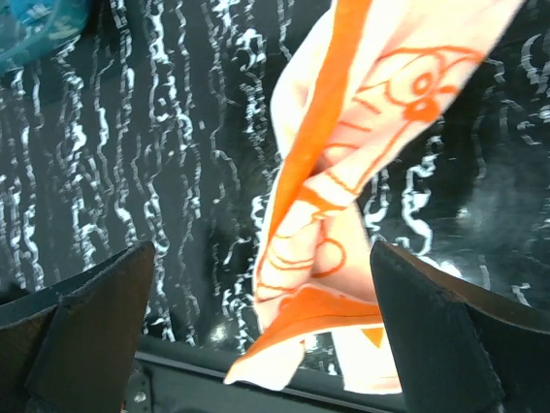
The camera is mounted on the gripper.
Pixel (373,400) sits 16 inches from the camera.
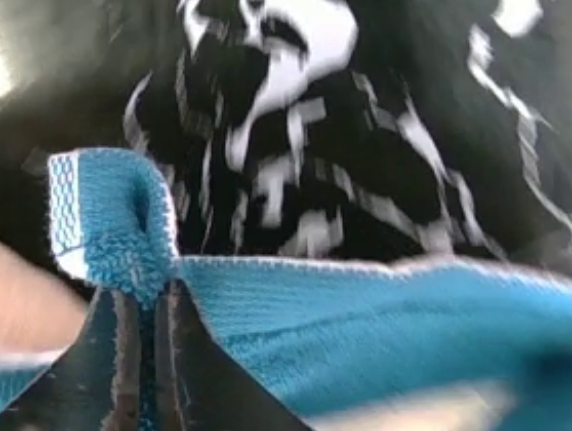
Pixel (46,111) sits 8 inches from the camera.
